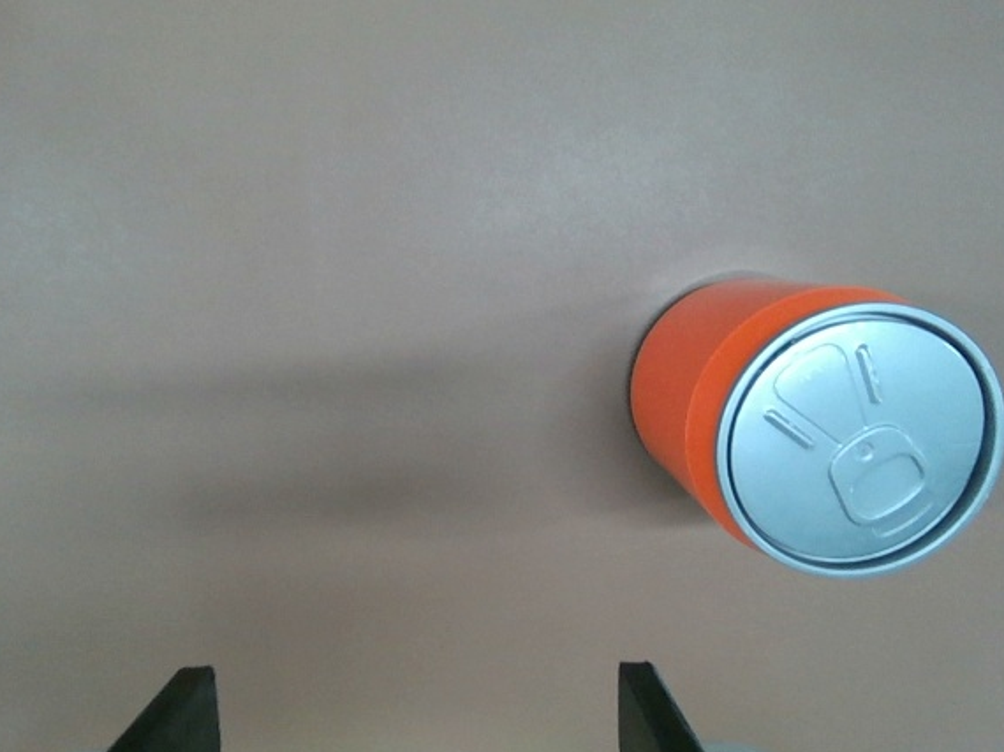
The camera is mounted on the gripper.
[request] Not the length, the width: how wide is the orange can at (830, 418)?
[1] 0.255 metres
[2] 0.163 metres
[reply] [2]
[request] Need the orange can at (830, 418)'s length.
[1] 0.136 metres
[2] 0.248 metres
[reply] [2]
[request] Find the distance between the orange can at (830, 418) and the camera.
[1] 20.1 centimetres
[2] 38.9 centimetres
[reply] [2]
